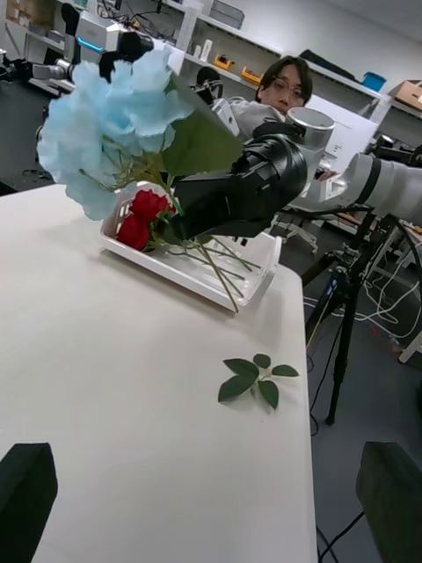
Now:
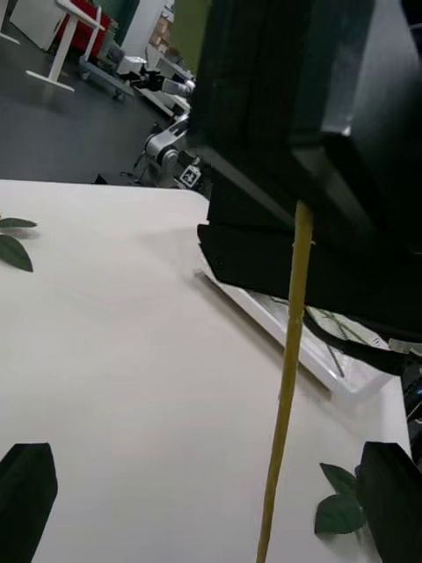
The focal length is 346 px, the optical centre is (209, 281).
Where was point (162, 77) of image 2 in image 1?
[29, 64]
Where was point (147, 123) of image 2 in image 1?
[34, 110]
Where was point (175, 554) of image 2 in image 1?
[112, 434]
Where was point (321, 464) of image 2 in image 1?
[224, 361]
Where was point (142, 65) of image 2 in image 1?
[4, 55]
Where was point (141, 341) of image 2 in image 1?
[62, 315]
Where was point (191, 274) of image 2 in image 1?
[97, 253]
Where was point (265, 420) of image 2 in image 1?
[176, 343]
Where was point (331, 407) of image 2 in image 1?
[235, 321]
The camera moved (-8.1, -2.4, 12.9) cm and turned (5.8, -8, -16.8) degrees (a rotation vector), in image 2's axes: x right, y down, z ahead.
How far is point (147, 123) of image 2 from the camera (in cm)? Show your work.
Match in image 1: (34, 110)
Lens distortion: small
Corrected for the turn = (34, 110) rotated by (-5.8, 8, 16.8) degrees = (143, 126)
Shift in x = 143 - 147 = -4 px, too small to triangulate
Depth ≈ 512.1 cm
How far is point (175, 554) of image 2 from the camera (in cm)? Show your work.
Match in image 1: (112, 434)
Lens distortion: too large to triangulate
Depth ≈ 25.2 cm
